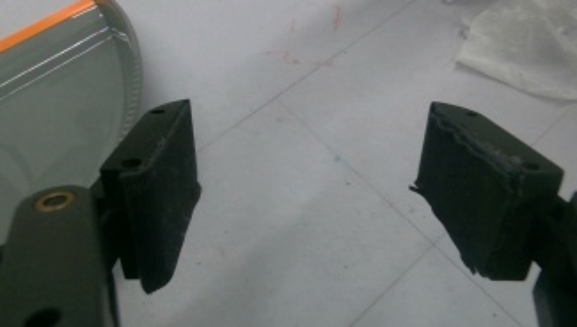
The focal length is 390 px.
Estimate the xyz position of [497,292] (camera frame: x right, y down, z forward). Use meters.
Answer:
(0.073, 0.045, 0.134)

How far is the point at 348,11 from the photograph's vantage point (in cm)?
20.6

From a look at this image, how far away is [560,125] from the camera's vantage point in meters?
0.165

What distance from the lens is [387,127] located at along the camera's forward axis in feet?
0.555

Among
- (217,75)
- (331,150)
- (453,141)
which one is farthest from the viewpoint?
(217,75)

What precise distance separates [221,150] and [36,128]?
0.088 meters

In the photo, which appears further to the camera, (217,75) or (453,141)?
(217,75)

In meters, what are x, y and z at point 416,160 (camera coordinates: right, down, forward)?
(0.053, -0.001, 0.161)

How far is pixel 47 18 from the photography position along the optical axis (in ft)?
0.681

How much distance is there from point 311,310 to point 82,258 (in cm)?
9.1

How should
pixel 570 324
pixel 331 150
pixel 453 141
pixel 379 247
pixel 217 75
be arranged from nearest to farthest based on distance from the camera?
pixel 570 324 → pixel 453 141 → pixel 379 247 → pixel 331 150 → pixel 217 75

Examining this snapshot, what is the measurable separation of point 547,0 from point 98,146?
21.8 centimetres

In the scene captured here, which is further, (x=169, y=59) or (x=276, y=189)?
(x=169, y=59)

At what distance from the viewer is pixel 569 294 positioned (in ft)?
0.216

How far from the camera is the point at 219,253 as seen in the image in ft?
0.478

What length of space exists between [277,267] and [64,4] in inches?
7.69

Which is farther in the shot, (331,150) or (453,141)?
(331,150)

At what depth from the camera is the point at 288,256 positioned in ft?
0.472

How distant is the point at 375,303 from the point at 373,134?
0.070 m

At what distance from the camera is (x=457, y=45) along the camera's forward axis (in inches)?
7.48

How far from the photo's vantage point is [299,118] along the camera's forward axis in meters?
0.174

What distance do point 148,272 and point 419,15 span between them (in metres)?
0.184

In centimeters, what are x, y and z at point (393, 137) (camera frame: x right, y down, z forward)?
(4.5, -1.1, 16.6)
